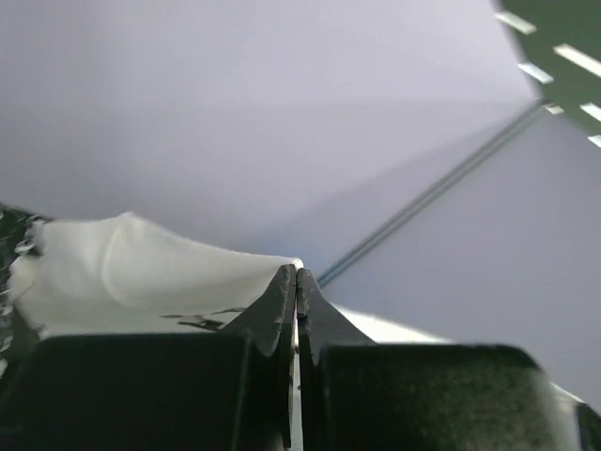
<question>Along the camera's optical axis, how much farther is pixel (529,335) than pixel (81,107)?</question>
<answer>Around 182 mm.</answer>
<question>How far into the scene is pixel (397,172), counting from the camera?</question>
<answer>Around 992 mm.</answer>
<question>Which sits further from the lens, pixel (224,405) or pixel (15,163)?</question>
<answer>Pixel (15,163).</answer>
<question>farther from camera: pixel (308,287) or pixel (455,69)?</question>
<answer>Pixel (455,69).</answer>
